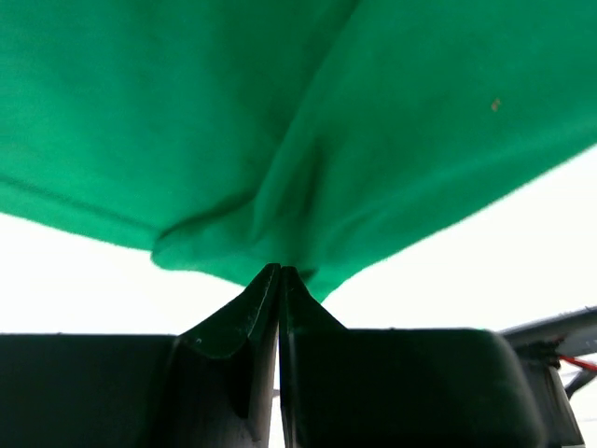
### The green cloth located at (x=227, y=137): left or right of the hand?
Left, no doubt.

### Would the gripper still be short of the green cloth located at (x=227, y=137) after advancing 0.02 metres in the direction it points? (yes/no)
No.

